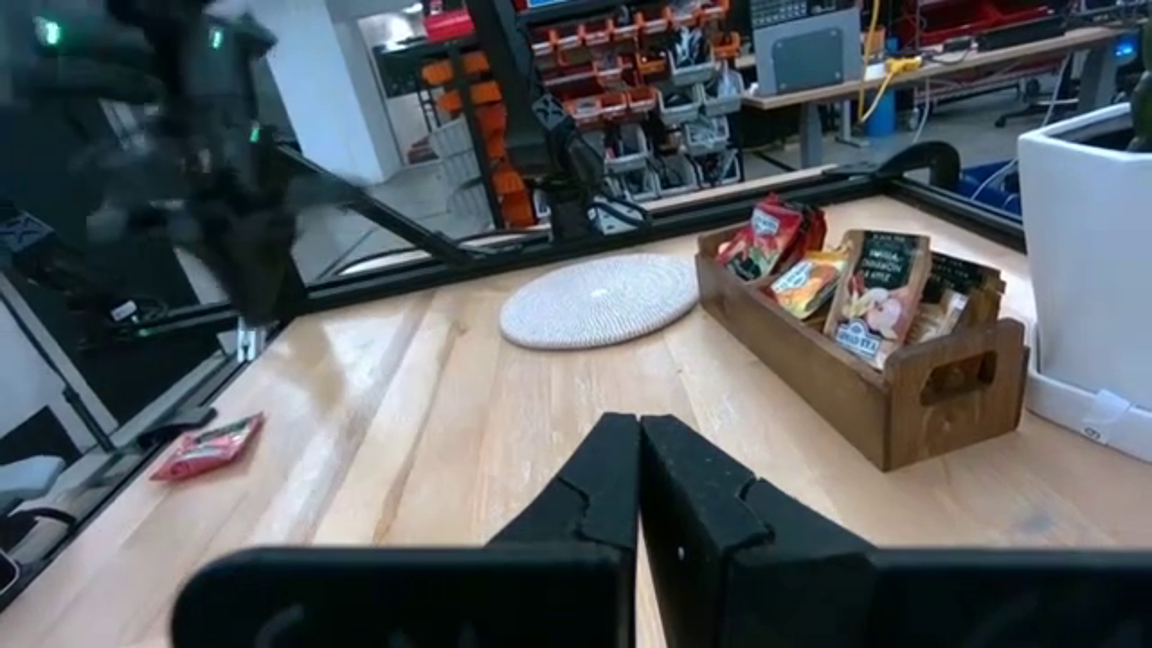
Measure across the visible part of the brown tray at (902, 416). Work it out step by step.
Actual size ≈ 22.4 cm
Opposite edges: (713, 316), (1020, 418)
Apparent size = √((1020 - 713)² + (418 - 316)²) = 324 px
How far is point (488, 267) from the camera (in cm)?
70.4
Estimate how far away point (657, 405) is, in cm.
39.3
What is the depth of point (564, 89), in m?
2.062
